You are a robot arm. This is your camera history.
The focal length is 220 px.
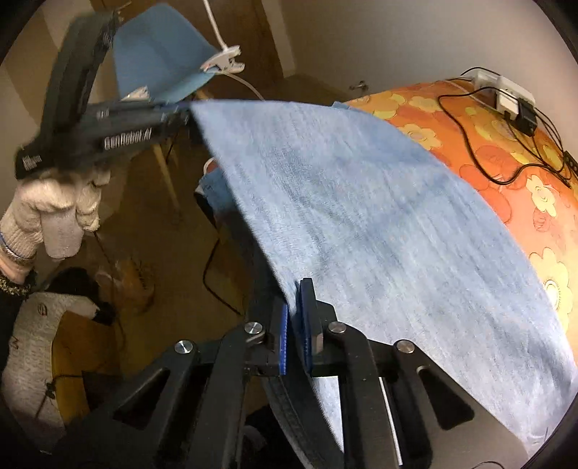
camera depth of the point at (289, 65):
116.3 centimetres
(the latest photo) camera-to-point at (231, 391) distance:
4.8 centimetres
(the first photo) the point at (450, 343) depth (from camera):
11.2 centimetres
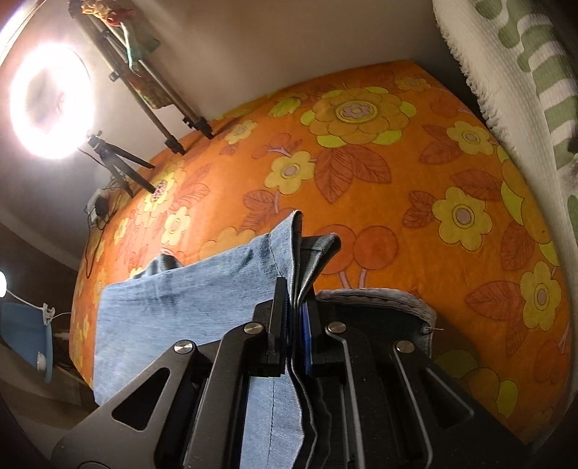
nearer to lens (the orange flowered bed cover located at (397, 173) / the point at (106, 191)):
the orange flowered bed cover located at (397, 173)
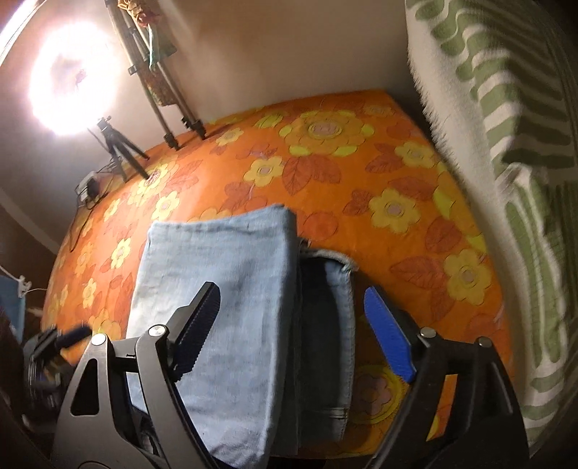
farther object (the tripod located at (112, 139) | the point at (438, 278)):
the tripod located at (112, 139)
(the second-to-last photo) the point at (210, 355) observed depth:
6.8 centimetres
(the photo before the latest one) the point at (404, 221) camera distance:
18.8 centimetres
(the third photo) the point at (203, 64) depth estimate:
38.8 centimetres
